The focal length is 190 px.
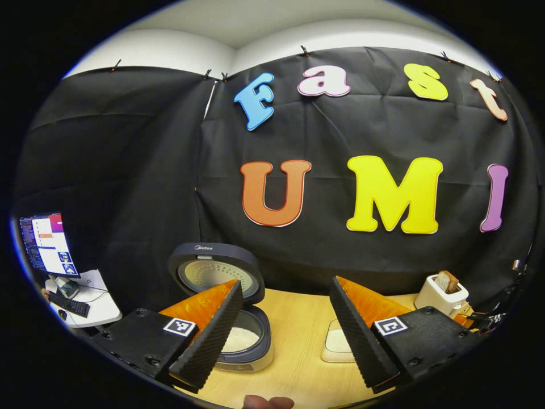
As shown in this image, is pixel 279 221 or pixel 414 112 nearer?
pixel 414 112

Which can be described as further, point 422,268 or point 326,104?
point 326,104

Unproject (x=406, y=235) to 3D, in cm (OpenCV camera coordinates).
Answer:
(42.3, 11.2, 45.1)

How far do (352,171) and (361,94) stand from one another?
1.134 ft

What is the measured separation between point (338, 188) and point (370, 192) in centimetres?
11.7

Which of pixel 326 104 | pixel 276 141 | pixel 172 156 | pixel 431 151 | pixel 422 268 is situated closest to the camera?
pixel 431 151

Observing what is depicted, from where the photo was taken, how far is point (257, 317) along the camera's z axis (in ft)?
1.27

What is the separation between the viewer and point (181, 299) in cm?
81.3

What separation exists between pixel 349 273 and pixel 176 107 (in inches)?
49.17

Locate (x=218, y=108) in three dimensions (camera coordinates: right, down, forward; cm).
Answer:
(-33.4, -63.6, 89.0)

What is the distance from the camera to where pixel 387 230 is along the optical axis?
483 millimetres

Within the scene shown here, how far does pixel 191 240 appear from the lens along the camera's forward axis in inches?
34.94

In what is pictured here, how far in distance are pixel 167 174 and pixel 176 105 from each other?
456 mm

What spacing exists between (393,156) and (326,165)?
0.24m

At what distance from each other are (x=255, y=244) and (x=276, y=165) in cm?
38.5

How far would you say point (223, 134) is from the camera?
0.87 m

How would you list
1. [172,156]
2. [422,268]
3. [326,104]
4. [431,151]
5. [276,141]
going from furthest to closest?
[172,156] > [276,141] > [326,104] > [422,268] > [431,151]

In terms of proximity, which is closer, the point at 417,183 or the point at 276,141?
the point at 417,183

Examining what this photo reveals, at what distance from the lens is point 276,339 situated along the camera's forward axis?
398mm

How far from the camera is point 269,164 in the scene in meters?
0.74

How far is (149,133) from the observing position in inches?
27.72

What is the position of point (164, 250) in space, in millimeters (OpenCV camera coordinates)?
(-570, 263, 790)

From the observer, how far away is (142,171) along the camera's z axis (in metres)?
0.71
